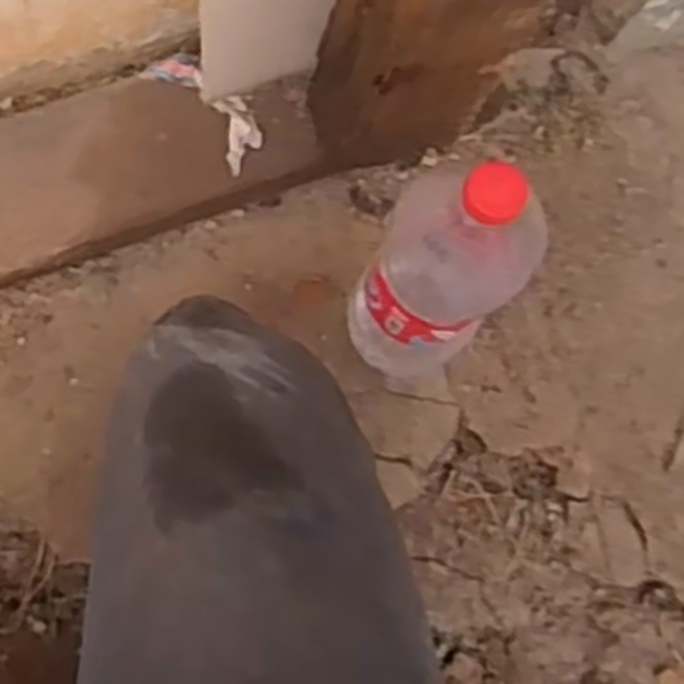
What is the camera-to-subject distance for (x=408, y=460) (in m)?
0.849

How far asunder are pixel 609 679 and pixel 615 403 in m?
0.209

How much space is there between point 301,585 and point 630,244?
19.12 inches

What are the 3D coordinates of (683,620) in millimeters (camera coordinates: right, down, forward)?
(253, 207, 880)

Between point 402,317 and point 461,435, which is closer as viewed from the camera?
point 402,317

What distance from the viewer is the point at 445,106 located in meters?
0.750

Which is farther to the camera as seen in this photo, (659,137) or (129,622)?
(659,137)

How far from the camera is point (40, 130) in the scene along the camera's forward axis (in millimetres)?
793

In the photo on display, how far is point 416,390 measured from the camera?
2.794ft

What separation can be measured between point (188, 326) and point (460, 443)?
0.301m

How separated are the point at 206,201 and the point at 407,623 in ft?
1.237

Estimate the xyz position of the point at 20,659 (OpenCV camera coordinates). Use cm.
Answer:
(-24.9, 24.4, 82.7)

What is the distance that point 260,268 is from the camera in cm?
86.6

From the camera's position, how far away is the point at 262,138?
816 mm

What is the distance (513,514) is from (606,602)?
9.7 cm

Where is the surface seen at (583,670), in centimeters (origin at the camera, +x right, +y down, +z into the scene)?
(18.0, 24.8, 88.5)

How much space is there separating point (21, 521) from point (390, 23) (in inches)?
18.13

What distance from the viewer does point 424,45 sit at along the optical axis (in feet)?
2.100

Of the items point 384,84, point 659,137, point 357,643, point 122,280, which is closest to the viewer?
point 357,643

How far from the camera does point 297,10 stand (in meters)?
0.762

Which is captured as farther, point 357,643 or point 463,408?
point 463,408

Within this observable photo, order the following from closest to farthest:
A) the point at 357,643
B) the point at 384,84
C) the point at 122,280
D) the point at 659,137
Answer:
the point at 357,643 → the point at 384,84 → the point at 122,280 → the point at 659,137

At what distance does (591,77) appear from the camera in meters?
0.945
